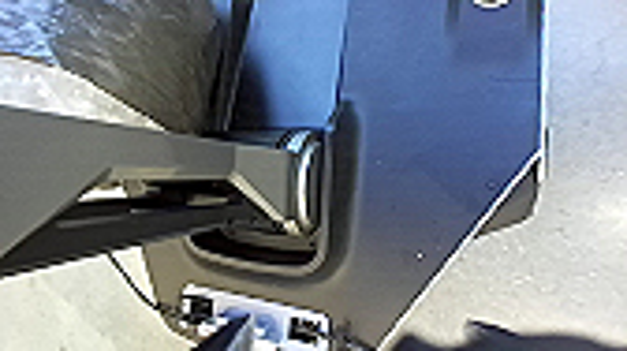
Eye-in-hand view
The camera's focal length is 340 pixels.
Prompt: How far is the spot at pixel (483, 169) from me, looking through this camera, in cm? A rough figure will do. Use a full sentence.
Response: The distance from the camera to the spot at pixel (483, 169) is 36 centimeters.

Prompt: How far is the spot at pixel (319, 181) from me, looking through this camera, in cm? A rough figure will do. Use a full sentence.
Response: The distance from the camera to the spot at pixel (319, 181) is 39 centimeters.

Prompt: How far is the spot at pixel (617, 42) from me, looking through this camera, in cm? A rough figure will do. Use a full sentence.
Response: The distance from the camera to the spot at pixel (617, 42) is 54 centimeters.

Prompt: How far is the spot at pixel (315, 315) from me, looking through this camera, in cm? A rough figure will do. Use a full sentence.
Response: The distance from the camera to the spot at pixel (315, 315) is 42 centimeters.

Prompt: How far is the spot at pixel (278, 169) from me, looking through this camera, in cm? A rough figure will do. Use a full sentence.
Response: The distance from the camera to the spot at pixel (278, 169) is 35 centimeters.

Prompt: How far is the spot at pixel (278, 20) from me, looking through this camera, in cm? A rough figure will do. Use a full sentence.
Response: The distance from the camera to the spot at pixel (278, 20) is 51 centimeters.

